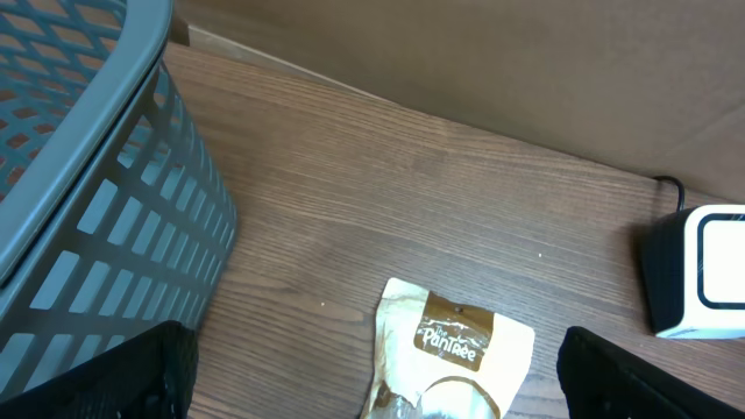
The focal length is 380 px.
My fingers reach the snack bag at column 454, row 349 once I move 3.0 inches right, 8.0 inches down and 7.6 inches forward.
